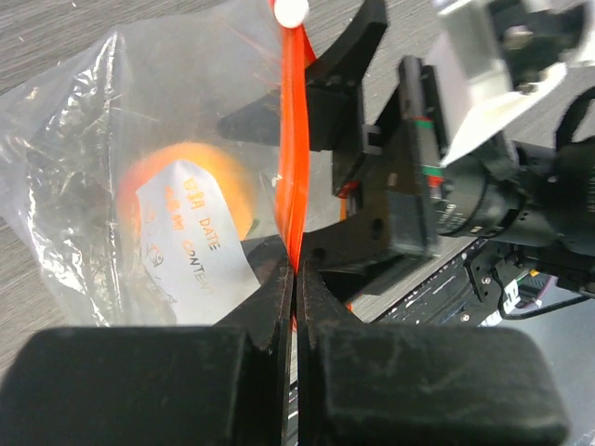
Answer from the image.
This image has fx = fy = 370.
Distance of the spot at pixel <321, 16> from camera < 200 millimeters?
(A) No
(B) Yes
A
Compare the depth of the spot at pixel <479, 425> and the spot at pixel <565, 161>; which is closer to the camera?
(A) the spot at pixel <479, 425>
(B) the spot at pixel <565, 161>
A
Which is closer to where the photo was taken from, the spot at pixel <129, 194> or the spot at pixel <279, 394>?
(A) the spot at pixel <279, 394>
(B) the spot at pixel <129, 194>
A
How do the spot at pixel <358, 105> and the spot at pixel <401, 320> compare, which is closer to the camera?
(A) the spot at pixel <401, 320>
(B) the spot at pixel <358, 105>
B
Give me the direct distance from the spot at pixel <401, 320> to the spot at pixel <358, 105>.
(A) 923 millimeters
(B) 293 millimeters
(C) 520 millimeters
B
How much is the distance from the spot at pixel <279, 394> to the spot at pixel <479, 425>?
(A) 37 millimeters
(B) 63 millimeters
A
